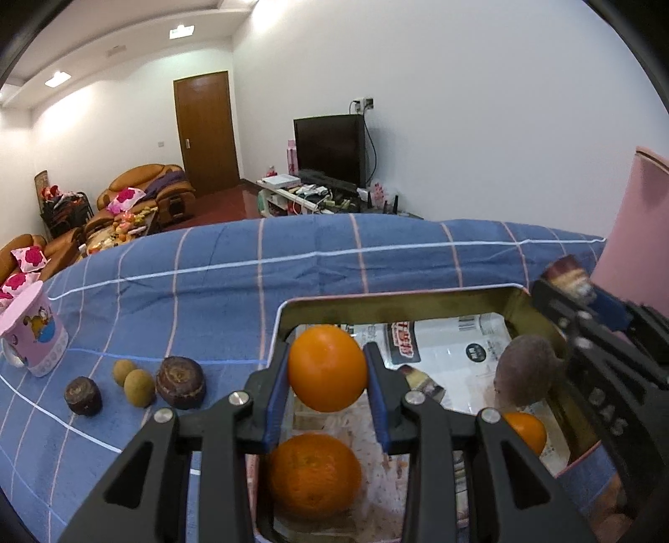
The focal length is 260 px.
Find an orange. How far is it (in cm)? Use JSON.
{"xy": [327, 376], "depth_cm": 9.6}
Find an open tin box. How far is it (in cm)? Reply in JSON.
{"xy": [393, 298], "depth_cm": 17.9}
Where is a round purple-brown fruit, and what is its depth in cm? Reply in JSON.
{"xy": [527, 368], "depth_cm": 11.5}
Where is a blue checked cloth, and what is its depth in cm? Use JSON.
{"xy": [209, 284], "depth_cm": 21.9}
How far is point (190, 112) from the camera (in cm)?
288.1
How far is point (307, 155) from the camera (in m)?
1.739
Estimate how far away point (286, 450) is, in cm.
10.2
